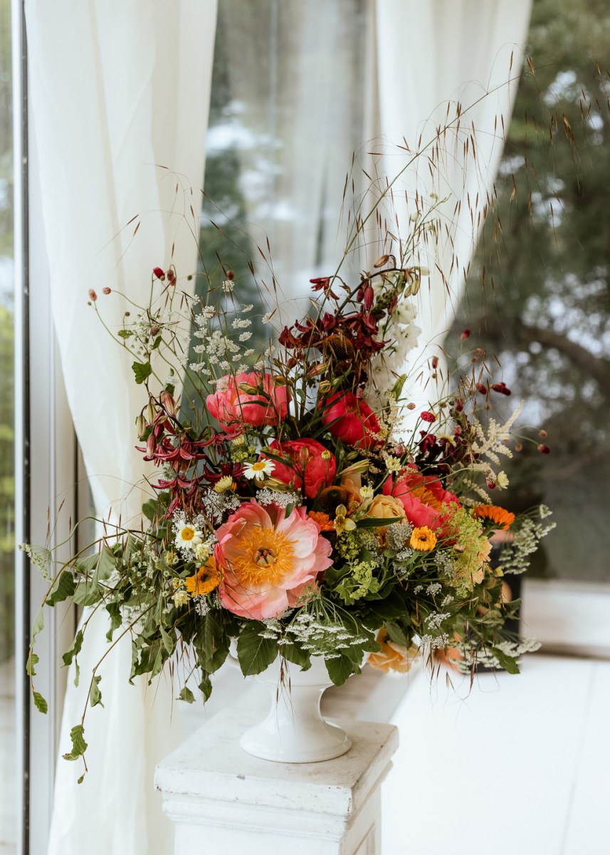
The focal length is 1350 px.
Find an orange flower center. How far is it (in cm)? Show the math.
Location: (263, 558)
Edges: (241, 583), (285, 534)
Apparent span = √((285 - 241)² + (583 - 534)²) = 66 px
True span ≈ 7.7 cm
Depth = focal length × true span / apparent span = 1350 × 7.7 / 66 = 157.5 cm
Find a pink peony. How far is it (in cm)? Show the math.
Location: (268, 559)
Edges: (226, 608), (306, 509)
Apparent span = √((306 - 226)² + (608 - 509)²) = 127 px
True span ≈ 14.9 cm
Depth = focal length × true span / apparent span = 1350 × 14.9 / 127 = 158.4 cm
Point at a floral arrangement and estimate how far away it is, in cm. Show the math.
Location: (299, 494)
Edges: (30, 550), (547, 511)
Apparent span = √((547 - 30)² + (550 - 511)²) = 518 px
True span ≈ 63.4 cm
Depth = focal length × true span / apparent span = 1350 × 63.4 / 518 = 165.2 cm
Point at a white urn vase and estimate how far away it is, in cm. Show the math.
Location: (295, 717)
Edges: (294, 664), (297, 762)
Apparent span = √((297 - 294)² + (762 - 664)²) = 98 px
True span ≈ 12.8 cm
Depth = focal length × true span / apparent span = 1350 × 12.8 / 98 = 176.3 cm
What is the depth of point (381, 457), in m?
1.69
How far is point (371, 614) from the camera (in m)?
1.62
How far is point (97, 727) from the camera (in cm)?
217.4
